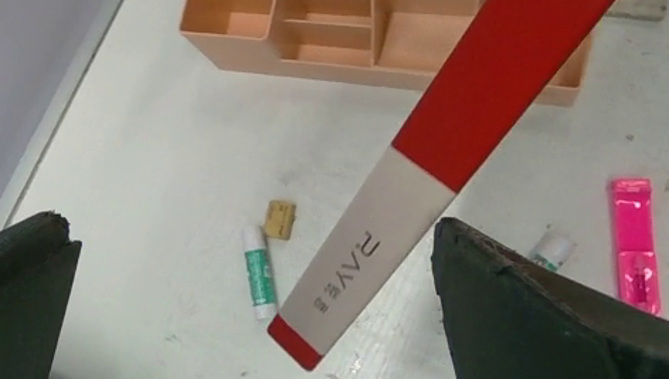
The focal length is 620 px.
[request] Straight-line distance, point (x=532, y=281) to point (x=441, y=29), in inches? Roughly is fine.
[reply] 18 inches
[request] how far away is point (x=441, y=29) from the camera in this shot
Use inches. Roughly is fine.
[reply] 21 inches
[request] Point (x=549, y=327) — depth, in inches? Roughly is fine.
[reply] 4 inches
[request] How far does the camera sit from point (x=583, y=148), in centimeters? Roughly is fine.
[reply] 51 centimeters
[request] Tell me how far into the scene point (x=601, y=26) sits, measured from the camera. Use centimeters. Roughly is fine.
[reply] 53 centimeters
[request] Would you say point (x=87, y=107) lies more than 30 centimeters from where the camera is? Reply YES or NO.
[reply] YES
